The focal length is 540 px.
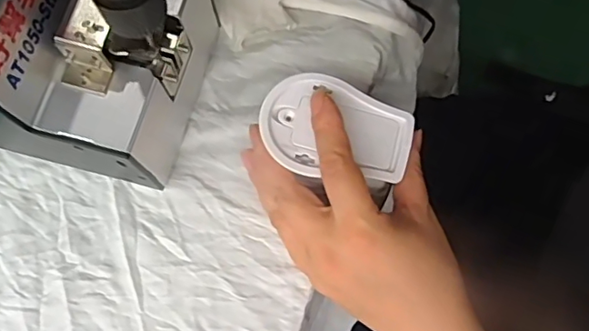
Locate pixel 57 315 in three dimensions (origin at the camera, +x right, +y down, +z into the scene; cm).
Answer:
(-14.8, 9.4, 33.9)

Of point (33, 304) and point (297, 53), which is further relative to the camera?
point (297, 53)

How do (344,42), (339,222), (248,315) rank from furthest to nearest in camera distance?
1. (344,42)
2. (248,315)
3. (339,222)

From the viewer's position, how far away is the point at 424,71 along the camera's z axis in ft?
3.00

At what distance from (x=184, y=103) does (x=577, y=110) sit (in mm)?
318

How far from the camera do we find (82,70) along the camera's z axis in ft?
0.97

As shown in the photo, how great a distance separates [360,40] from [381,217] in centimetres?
15.0

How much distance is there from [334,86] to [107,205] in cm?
16.9

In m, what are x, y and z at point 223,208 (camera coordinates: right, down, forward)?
(-0.047, 0.029, 0.357)

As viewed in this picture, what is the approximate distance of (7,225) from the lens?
0.36 meters

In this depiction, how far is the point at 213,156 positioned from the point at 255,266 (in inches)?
3.14

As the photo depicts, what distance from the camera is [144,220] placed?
0.35m

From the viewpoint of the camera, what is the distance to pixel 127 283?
34.3 centimetres

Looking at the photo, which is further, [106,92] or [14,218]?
[14,218]

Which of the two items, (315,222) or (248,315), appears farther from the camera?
(248,315)

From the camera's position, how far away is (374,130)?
32.2 cm

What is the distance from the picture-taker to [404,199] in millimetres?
320

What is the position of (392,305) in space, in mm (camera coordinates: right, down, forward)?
(54, 77, 297)

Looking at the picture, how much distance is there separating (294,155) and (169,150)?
0.328 ft

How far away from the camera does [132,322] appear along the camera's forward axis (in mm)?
338

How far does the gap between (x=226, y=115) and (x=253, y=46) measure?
0.183ft

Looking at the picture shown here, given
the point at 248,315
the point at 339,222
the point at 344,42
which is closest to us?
the point at 339,222

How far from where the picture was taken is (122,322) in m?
0.34
